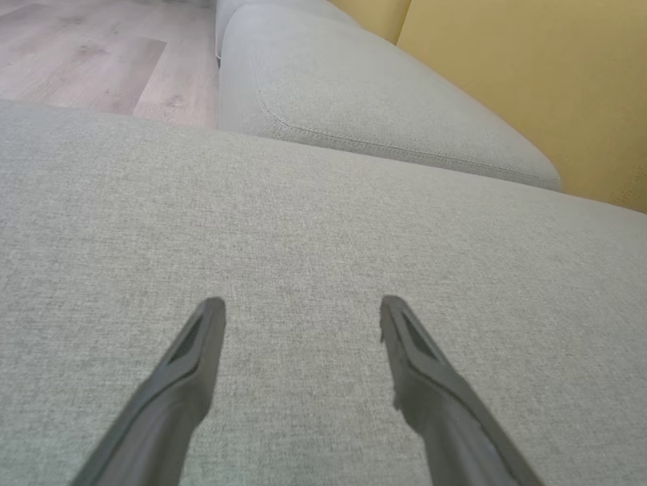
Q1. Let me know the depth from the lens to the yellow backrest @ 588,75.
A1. 73.6 cm

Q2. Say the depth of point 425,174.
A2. 37.6 cm

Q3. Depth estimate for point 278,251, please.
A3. 20.8 cm

